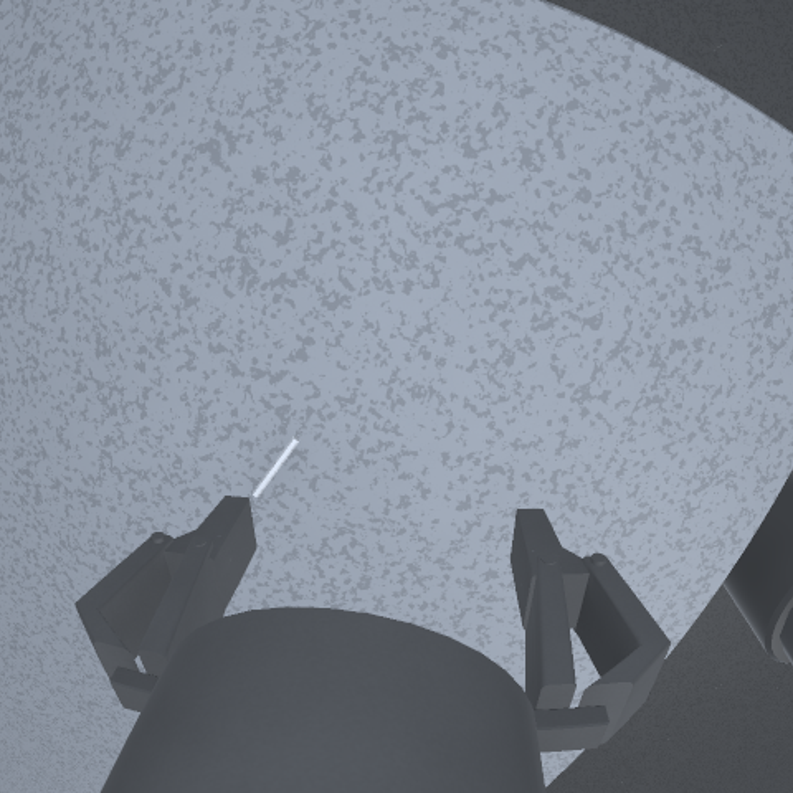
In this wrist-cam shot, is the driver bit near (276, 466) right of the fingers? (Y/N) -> N
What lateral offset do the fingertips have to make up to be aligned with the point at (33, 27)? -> 15.8 cm left, approximately.
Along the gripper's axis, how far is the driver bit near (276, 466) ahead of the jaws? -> 3.2 cm along the approach axis.
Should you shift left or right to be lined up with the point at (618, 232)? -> For the point at (618, 232), it's right.
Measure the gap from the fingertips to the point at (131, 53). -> Approximately 21.0 cm.
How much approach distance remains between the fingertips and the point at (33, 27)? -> That'd be 3.5 cm.
